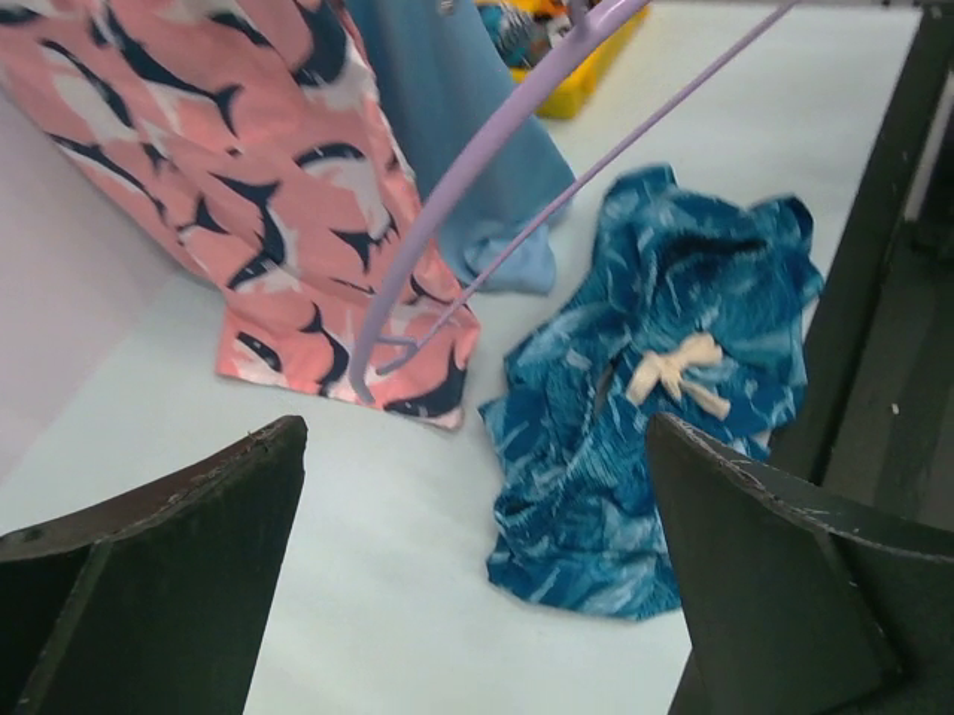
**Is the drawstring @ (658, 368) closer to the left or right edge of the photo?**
right

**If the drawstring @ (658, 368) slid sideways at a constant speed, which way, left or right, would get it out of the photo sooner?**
right

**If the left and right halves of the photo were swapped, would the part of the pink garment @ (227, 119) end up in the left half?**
no

